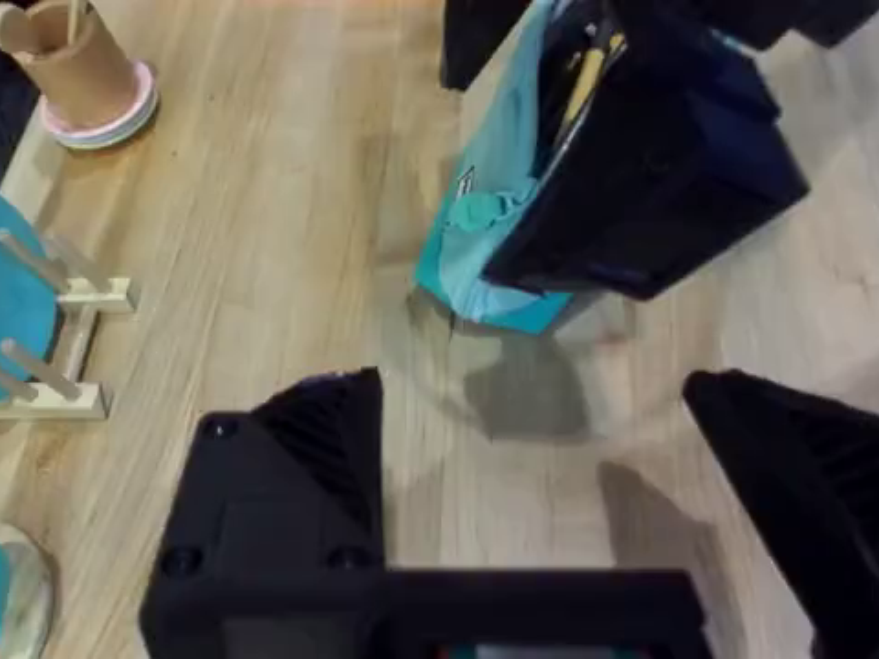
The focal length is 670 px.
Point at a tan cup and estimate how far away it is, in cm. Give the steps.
Pixel: (83, 75)
Opposite edges: (38, 86), (113, 36)
Size in pixels = sqrt((113 - 38)^2 + (86 - 36)^2) = 90 px
Actual size ≈ 5.6 cm
Depth = focal length * actual size / size in pixels = 670 * 5.6 / 90 = 41.7 cm
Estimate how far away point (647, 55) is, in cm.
16.6
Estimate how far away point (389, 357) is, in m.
0.36
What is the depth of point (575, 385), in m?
0.34
